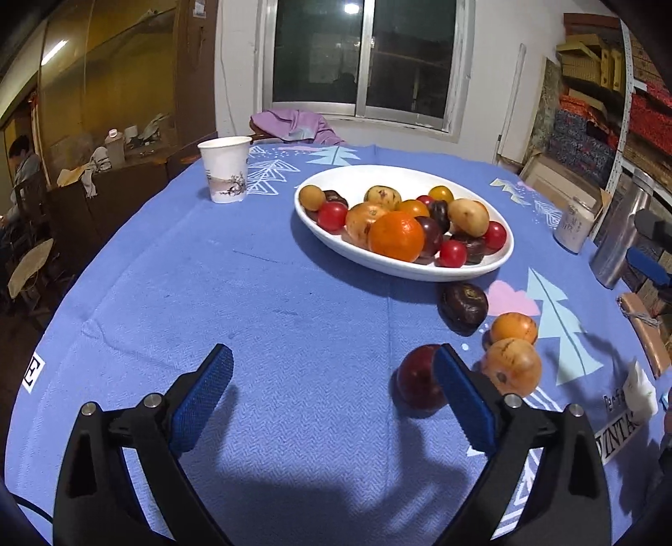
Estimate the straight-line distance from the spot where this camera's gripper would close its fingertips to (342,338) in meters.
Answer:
0.048

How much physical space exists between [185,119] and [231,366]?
121.9cm

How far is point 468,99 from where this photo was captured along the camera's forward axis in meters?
1.062

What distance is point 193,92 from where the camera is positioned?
2.758 feet

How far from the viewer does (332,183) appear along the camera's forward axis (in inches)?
13.21

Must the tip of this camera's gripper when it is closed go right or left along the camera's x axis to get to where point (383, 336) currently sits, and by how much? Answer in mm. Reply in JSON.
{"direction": "right", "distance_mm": 37}

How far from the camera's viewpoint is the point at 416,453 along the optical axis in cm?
11.6

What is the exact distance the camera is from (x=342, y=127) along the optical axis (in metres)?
1.247

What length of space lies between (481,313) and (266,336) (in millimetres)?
163

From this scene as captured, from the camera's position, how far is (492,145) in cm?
121.5

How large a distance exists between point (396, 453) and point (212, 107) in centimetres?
153.8

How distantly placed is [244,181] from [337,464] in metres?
0.338

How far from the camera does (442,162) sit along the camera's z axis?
557mm

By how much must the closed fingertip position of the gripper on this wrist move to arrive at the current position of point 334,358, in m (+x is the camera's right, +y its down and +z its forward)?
(0.002, 0.019, 0.034)

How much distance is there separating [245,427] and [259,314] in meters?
0.086

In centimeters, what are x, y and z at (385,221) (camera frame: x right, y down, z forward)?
(4.2, -4.3, 19.6)

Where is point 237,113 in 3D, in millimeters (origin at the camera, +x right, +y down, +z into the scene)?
(-524, -900, 1150)

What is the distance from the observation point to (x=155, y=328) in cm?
16.2

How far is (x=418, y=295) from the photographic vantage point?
0.702ft

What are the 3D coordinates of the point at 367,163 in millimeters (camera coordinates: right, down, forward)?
(69, -223, 472)

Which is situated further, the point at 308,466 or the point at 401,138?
the point at 401,138

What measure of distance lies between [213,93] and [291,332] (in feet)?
4.805

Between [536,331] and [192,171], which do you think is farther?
[192,171]

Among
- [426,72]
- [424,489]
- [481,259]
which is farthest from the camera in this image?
[426,72]

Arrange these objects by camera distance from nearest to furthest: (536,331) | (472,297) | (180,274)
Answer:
(536,331) < (472,297) < (180,274)

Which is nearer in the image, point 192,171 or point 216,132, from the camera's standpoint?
point 192,171

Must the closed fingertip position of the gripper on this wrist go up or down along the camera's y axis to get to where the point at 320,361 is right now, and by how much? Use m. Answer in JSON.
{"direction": "down", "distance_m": 0.020}
